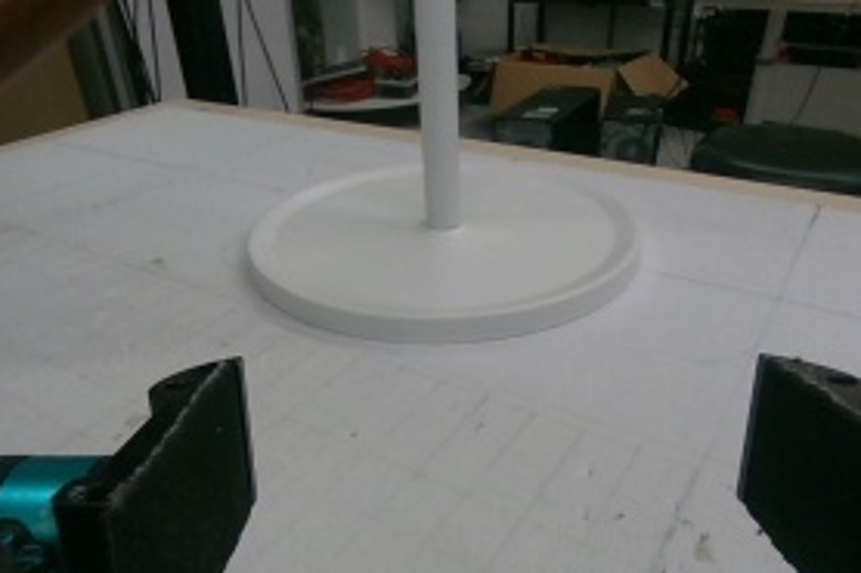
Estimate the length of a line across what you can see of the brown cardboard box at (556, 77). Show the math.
Physical span ≈ 69.4 cm
Edges: (492, 81), (671, 71)
Apparent span = √((671 - 492)² + (81 - 71)²) = 179 px
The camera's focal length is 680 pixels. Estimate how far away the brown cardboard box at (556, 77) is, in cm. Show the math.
Depth = focal length × physical span / apparent span = 680 × 69.4 / 179 = 263.6 cm
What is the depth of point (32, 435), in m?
0.247
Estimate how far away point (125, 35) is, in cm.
130.3
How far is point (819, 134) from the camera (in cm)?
119.5
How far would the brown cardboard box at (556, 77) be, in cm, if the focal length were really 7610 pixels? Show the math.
Depth = focal length × physical span / apparent span = 7610 × 69.4 / 179 = 2950.5 cm
